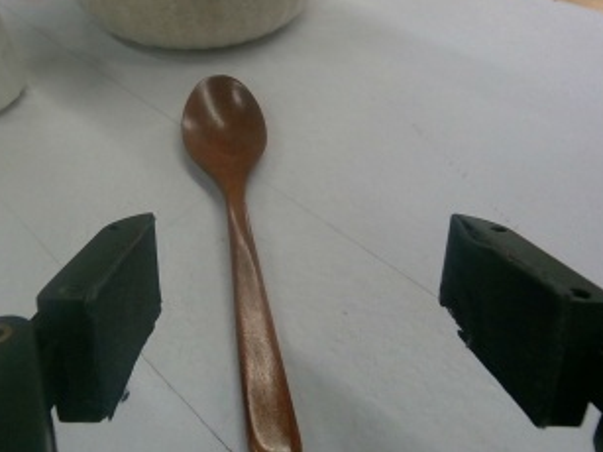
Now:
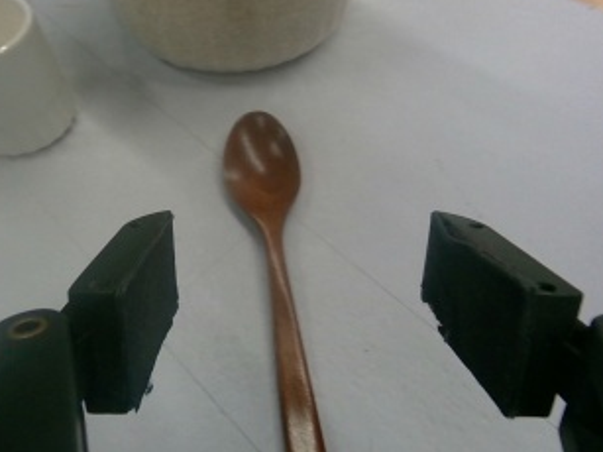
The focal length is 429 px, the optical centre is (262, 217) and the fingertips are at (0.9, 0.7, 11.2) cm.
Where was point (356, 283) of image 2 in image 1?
[330, 243]
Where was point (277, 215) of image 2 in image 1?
[239, 174]
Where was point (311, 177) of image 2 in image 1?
[279, 142]
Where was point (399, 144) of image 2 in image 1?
[373, 112]
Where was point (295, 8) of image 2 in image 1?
out of view
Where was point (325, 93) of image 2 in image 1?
[292, 68]
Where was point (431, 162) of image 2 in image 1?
[408, 127]
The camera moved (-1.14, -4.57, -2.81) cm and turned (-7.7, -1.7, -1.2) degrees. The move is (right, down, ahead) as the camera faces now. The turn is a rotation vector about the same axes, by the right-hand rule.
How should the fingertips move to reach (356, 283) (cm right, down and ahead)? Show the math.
Match in image 1: (330, 243)
Lens distortion: small
Without the rotation = (330, 243) rotated by (7.7, 1.7, 1.2) degrees = (343, 187)
Disparity in y = 187 - 283 = -96 px
Pixels from centre = 187 - 217 = -30 px
Depth = (focal length * move down - pixels from centre * move ahead) / disparity = (429 * (-4.57) - (-30) * (-2.81)) / (-96) = (-1960.53 - 84.3) / (-96) = -2044.83 / (-96) = 21.3 cm
Right of the camera = (x - centre x) * depth / focal length = (356 - 262) * 21.3 / 429 = 4.7 cm
Down from the camera = (y - centre y) * depth / focal length = (283 - 217) * 21.3 / 429 = 3.3 cm
Offset = (right, down, depth) - fingertips = (4.7, 3.3, 21.3) - (0.9, 0.7, 11.2) = (3.8, 2.6, 10.1) cm
Would the fingertips close on that exact spot? no
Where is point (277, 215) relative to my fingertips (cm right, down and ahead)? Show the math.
Match in image 1: (239, 174)
Lens distortion: small
Without the rotation = (239, 174) rotated by (7.7, 1.7, 1.2) degrees = (253, 114)
Disparity in y = 114 - 215 = -101 px
Pixels from centre = 114 - 217 = -103 px
Depth = (focal length * move down - pixels from centre * move ahead) / disparity = (429 * (-4.57) - (-103) * (-2.81)) / (-101) = (-1960.53 - 289.43) / (-101) = -2249.96 / (-101) = 22.3 cm
Right of the camera = (x - centre x) * depth / focal length = (277 - 262) * 22.3 / 429 = 0.8 cm
Down from the camera = (y - centre y) * depth / focal length = (215 - 217) * 22.3 / 429 = -0.1 cm
Offset = (right, down, depth) - fingertips = (0.8, -0.1, 22.3) - (0.9, 0.7, 11.2) = (-0.1, -0.8, 11.1) cm
Would the fingertips close on that exact spot? no
